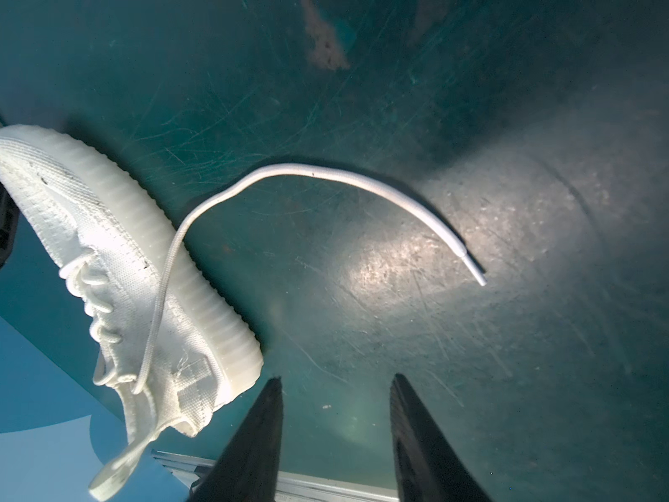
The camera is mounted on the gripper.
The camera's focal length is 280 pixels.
Measured point to point, the surface at (89,370) and the sneaker near (109,243) are 48 centimeters apart.
Looking at the surface at (7,377) and the sneaker near (109,243), the camera sits closer to the sneaker near (109,243).
Between the surface at (89,370) and the surface at (264,323), the one that lies farther from the camera is the surface at (89,370).
